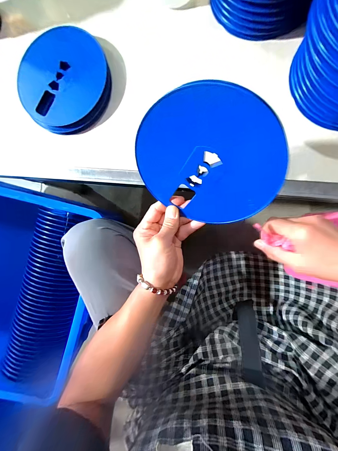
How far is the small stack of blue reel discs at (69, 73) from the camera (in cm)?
35.4
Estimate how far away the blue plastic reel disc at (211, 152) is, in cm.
23.3
